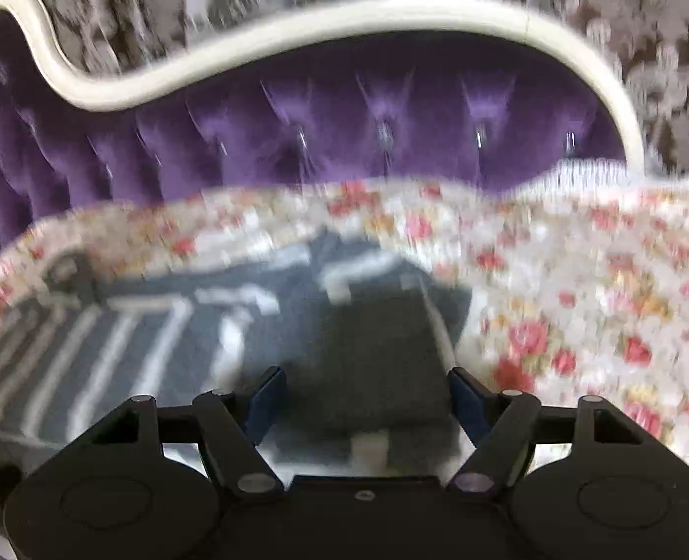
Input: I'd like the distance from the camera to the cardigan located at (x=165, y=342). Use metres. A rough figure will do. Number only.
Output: 0.17
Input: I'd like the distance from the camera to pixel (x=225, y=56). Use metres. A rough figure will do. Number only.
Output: 0.32
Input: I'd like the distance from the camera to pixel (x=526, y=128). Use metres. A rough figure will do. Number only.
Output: 0.29
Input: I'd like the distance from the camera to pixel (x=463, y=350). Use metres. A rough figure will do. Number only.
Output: 0.17
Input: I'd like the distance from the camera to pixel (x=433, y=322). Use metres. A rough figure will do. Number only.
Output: 0.16
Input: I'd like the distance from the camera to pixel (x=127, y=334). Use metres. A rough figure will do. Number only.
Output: 0.18
